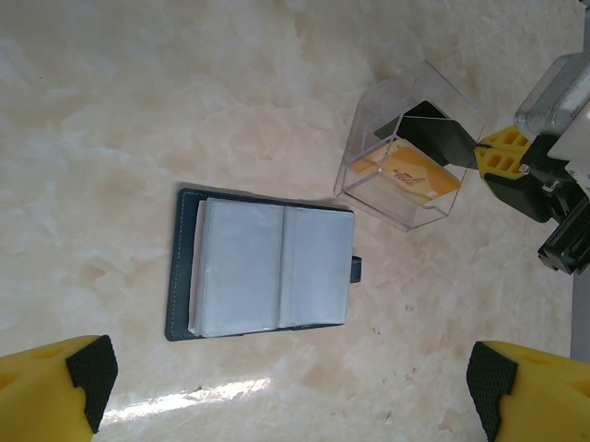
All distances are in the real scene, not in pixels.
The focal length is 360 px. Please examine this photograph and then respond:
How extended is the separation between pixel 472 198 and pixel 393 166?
188mm

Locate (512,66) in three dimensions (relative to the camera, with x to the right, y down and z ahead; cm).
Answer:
(30.6, -21.6, 49.2)

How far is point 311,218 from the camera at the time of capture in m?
0.29

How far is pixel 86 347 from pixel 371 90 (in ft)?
1.09

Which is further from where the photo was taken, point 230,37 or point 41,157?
point 230,37

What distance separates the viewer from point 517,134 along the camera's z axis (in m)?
0.25

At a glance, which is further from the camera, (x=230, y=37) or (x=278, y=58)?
(x=278, y=58)

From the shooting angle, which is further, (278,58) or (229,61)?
(278,58)

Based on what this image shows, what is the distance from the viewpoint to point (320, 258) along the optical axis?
0.30 m

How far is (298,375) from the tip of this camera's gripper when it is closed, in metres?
0.23

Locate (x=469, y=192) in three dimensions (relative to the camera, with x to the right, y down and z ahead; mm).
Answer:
(221, -38, 441)

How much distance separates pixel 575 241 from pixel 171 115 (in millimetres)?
259

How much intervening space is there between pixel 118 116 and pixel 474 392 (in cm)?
23.3

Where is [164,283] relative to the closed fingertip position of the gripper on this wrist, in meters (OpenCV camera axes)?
(-0.084, 0.005, 0.149)

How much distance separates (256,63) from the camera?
0.913 feet

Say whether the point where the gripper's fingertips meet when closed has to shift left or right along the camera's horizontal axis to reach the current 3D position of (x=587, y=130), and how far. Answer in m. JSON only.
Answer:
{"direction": "right", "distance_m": 0.132}

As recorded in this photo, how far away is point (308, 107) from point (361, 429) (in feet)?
1.00

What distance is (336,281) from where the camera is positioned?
12.08 inches

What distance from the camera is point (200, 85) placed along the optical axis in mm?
254

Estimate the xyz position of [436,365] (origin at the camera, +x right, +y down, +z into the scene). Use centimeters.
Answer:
(16.8, 16.1, 41.0)

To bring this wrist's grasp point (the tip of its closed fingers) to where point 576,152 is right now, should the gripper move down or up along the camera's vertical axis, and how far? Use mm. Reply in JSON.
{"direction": "up", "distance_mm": 67}

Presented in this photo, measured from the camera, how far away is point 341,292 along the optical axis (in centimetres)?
31.0

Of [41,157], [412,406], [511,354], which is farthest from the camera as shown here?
[412,406]

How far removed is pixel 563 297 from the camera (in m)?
0.60

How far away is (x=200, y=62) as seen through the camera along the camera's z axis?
0.25 metres

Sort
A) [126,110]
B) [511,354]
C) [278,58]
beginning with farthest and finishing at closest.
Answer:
[278,58]
[126,110]
[511,354]

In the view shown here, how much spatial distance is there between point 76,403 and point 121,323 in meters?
0.16
